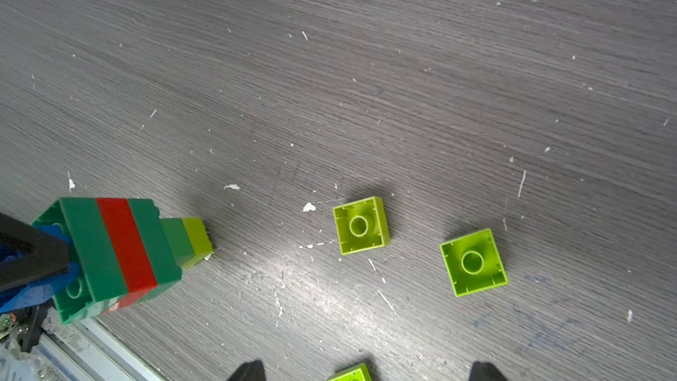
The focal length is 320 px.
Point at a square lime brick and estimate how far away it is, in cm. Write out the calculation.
Pixel: (472, 258)
Edge pixels: (448, 272), (499, 255)
Apparent size = √((499 - 448)² + (272 - 255)²) = 54 px
True size ≈ 3.2 cm
Distance from the camera = focal length × true size / apparent size = 320 × 3.2 / 54 = 19.0 cm
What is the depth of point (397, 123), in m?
0.23
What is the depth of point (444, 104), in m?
0.22
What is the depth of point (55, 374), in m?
0.33
